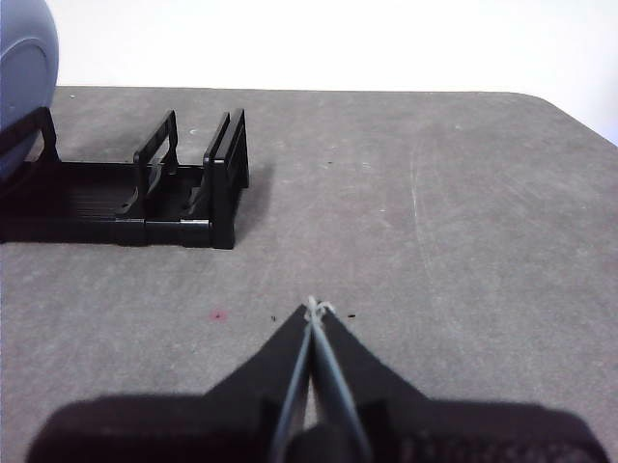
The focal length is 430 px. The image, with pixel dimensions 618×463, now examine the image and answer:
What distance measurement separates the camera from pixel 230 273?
329mm

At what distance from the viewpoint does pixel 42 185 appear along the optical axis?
407 millimetres

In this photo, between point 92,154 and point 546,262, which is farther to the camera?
point 92,154

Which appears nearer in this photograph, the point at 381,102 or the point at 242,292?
the point at 242,292

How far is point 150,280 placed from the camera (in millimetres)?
319

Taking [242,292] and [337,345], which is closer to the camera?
[337,345]

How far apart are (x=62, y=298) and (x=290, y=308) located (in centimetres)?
15.6

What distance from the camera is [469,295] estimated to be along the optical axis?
314 millimetres

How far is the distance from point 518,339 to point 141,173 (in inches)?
11.76

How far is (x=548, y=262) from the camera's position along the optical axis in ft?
1.149

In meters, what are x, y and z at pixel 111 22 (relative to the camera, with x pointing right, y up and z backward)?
(-0.314, 0.318, -0.669)

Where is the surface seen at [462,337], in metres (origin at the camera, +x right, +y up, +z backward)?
(0.094, -0.069, -0.282)

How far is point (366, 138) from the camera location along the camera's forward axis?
0.560 meters

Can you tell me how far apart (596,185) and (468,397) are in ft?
1.106

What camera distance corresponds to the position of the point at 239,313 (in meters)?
0.294

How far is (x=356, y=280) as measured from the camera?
326 mm

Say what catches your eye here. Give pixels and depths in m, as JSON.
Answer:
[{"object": "blue plate", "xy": [24, 68], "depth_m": 0.345}]

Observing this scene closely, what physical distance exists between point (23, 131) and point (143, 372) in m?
0.247
